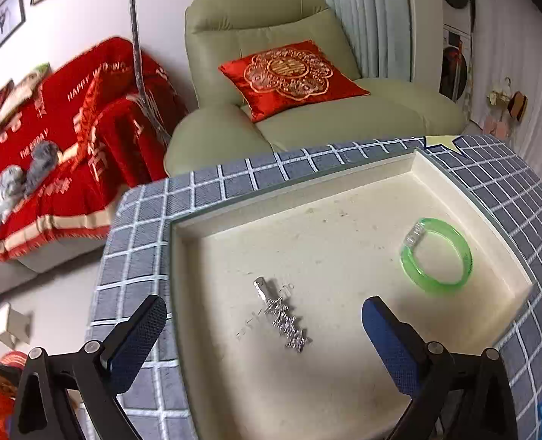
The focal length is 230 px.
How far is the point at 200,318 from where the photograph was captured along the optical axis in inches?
6.54

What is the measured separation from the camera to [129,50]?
0.840 m

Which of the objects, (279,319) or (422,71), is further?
(422,71)

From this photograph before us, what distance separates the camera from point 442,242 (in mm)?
182

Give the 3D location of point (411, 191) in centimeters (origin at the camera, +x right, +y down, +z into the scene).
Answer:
(16.1, -3.4, 23.3)

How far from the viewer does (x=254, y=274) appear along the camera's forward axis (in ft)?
0.623

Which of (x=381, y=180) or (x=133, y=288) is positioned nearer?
(x=133, y=288)

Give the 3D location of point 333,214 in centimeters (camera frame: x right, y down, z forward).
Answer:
(6.1, -0.6, 22.3)

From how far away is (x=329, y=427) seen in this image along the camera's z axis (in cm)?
10.2

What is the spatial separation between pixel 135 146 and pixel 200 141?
0.260 meters

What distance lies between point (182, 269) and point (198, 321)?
0.154 feet

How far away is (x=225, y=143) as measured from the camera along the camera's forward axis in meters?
0.499

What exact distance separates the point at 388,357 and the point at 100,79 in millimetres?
940

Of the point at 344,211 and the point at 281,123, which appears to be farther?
the point at 281,123

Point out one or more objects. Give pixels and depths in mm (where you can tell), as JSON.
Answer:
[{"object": "green armchair", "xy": [299, 103], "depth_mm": 650}, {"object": "silver star hair clip", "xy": [282, 318], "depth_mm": 160}, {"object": "green bangle", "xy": [436, 256]}, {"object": "red cushion", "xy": [291, 76], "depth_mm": 670}, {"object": "cream tray", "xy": [223, 221], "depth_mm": 220}, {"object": "red-covered sofa", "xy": [58, 112]}]

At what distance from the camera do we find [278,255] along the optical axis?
0.656ft

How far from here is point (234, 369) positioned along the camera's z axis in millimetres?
138

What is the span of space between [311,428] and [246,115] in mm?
800
